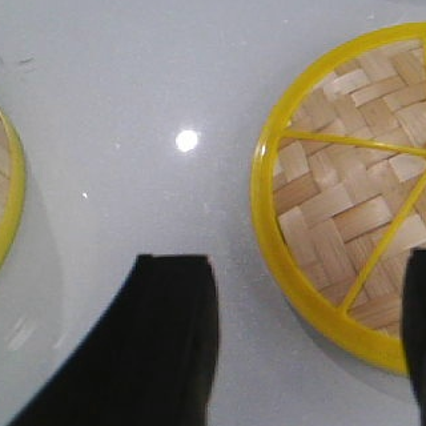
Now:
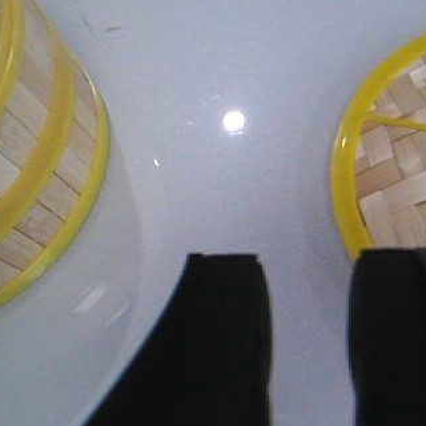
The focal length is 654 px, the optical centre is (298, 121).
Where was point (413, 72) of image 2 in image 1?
[326, 86]
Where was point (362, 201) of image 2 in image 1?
[281, 218]
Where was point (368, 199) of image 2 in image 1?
[286, 215]
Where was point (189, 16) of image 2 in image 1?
[105, 43]
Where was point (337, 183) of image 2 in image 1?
[256, 201]
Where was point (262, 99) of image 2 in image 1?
[181, 122]
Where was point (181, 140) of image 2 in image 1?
[100, 169]
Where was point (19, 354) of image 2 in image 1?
out of view
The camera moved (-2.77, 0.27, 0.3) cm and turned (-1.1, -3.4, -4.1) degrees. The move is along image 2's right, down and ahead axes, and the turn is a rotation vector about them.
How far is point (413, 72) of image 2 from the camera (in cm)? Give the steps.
Same point in image 1: (326, 86)
Lens distortion: small
Without the rotation = (326, 86) rotated by (1.1, 3.4, 4.1) degrees = (368, 77)
Shift in x = 368 - 413 = -45 px
Pixels from centre = 368 - 298 = 70 px
Depth = (focal length * move right - pixels from centre * move ahead) / shift = (654 * (-2.77) - 70 * 0.3) / (-45) = (-1811.58 - 21) / (-45) = -1832.58 / (-45) = 40.7 cm
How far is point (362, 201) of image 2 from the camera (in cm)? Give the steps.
Same point in image 1: (281, 218)
Lens distortion: small
Without the rotation = (281, 218) rotated by (1.1, 3.4, 4.1) degrees = (313, 205)
Shift in x = 313 - 362 = -49 px
Pixels from centre = 313 - 298 = 15 px
Depth = (focal length * move right - pixels from centre * move ahead) / shift = (654 * (-2.77) - 15 * 0.3) / (-49) = (-1811.58 - 4.5) / (-49) = -1816.08 / (-49) = 37.1 cm
